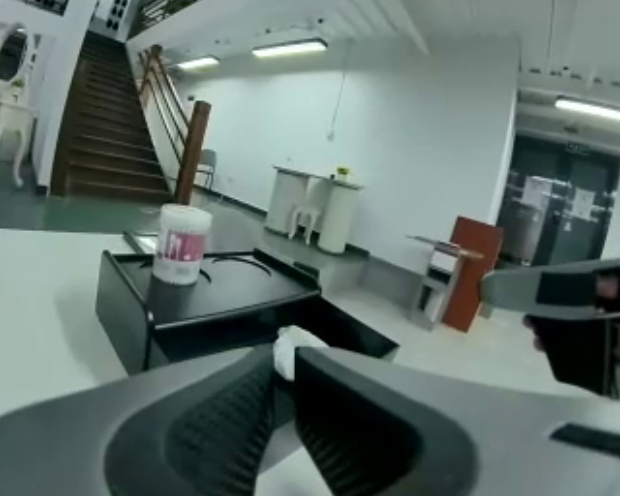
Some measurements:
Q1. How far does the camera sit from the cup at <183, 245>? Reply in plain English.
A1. Seen from the camera, the cup at <183, 245> lies at a depth of 28.9 cm.

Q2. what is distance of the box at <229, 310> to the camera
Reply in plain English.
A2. The box at <229, 310> has a depth from the camera of 28.7 cm.

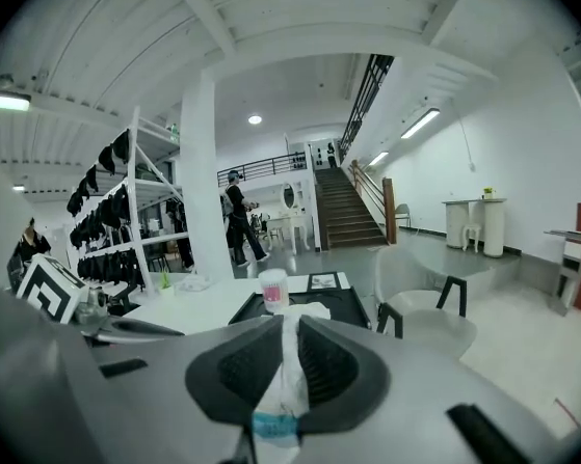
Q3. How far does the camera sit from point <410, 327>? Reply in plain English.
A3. Seen from the camera, point <410, 327> lies at a depth of 58.0 cm.

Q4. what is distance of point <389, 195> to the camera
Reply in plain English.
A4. Point <389, 195> has a depth from the camera of 271.5 cm.

